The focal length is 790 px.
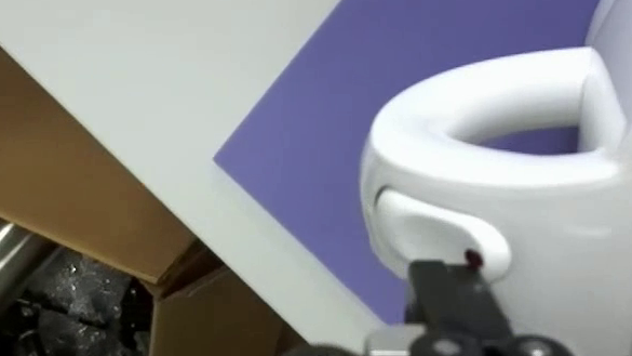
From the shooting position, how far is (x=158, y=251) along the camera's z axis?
0.80m

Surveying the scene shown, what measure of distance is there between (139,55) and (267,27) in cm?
7.0

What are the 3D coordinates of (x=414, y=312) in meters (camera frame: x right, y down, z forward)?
(0.019, 0.026, 0.153)

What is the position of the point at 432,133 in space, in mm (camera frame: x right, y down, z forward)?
(29, -11, 202)

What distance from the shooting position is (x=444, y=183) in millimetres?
172

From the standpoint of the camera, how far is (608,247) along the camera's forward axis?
0.515 ft

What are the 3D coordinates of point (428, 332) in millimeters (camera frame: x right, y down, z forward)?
(19, 26, 134)

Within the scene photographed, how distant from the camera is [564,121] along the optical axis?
0.27 m

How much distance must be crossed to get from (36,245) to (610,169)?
820 millimetres

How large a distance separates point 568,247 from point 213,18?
9.65 inches

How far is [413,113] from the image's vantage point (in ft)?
0.73

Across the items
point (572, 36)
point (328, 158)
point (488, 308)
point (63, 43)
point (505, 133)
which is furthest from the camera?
point (63, 43)

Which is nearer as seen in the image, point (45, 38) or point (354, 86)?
point (354, 86)

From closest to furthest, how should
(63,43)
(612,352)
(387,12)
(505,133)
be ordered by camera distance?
(612,352)
(505,133)
(387,12)
(63,43)

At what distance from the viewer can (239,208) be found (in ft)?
1.32

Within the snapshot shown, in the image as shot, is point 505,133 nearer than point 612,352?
No

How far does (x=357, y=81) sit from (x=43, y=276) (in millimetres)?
683

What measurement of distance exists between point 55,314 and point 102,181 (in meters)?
0.20

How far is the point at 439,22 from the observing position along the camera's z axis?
33.3 cm

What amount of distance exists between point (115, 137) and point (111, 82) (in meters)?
0.03

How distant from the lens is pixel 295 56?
36.1 cm

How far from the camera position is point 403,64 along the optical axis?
0.34 meters

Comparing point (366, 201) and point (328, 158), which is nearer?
point (366, 201)
